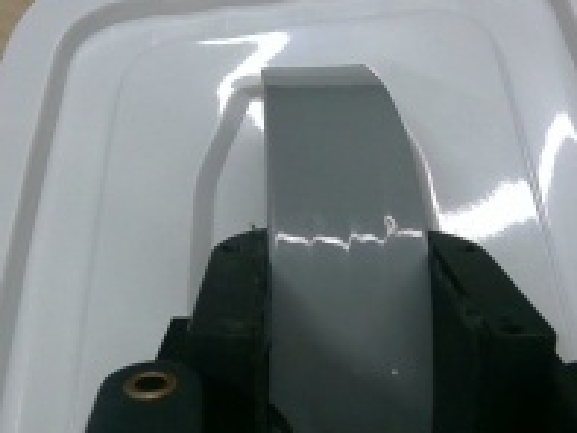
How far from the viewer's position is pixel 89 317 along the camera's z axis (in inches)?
6.21

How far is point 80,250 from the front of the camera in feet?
0.549

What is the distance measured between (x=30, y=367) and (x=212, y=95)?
0.090 meters

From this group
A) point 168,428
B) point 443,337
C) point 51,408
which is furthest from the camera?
point 51,408

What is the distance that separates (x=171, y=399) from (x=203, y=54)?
147 mm

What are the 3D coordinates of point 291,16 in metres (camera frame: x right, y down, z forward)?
(0.001, -0.062, 0.200)

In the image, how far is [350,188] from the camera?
0.330 feet

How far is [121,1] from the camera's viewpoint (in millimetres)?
200

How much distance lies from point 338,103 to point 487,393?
0.068 meters

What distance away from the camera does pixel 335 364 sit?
3.46 inches

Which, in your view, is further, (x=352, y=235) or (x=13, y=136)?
(x=13, y=136)

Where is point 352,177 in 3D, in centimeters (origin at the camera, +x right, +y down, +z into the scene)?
(1.0, -0.6, 10.3)

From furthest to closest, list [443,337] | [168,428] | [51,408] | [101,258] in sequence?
[101,258]
[51,408]
[443,337]
[168,428]

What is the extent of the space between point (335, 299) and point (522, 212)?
9.3 centimetres

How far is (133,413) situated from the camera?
6.4 centimetres

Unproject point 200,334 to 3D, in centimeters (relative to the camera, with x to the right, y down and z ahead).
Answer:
(-1.0, 1.4, 7.4)

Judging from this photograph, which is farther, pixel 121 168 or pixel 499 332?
pixel 121 168

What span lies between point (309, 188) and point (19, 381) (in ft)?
0.293

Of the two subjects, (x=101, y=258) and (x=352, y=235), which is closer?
(x=352, y=235)

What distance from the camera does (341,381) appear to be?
88 millimetres

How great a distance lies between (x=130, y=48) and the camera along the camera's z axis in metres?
0.198

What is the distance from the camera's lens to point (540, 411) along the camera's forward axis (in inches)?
2.93
